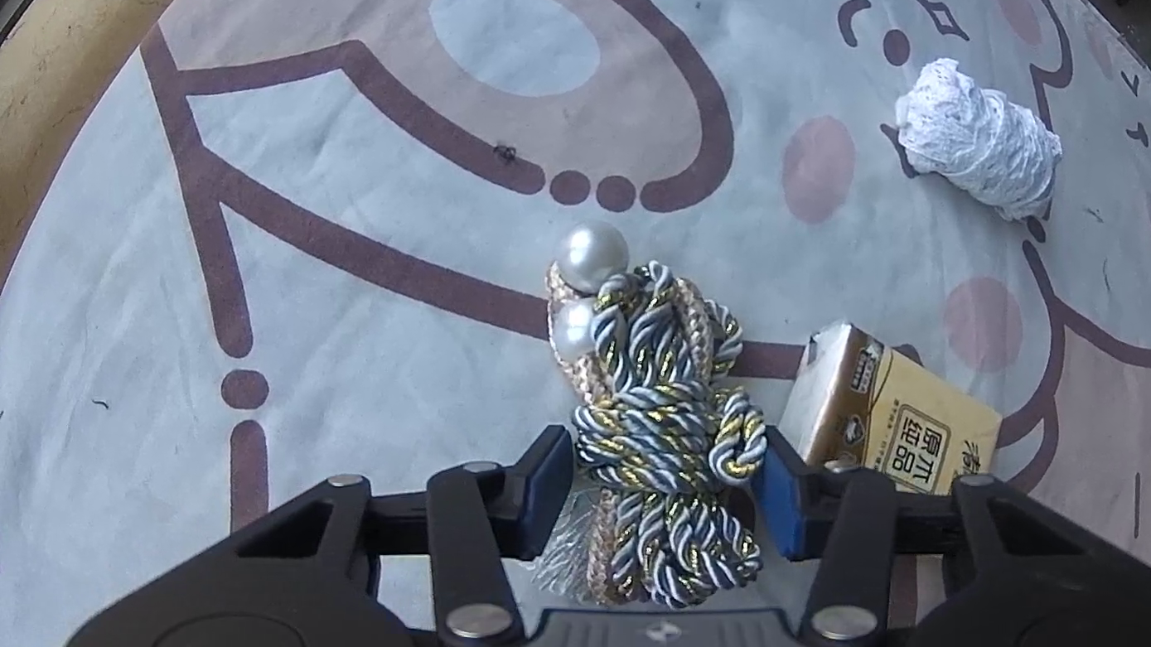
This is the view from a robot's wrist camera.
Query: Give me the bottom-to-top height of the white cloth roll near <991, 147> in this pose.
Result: around 0.040 metres
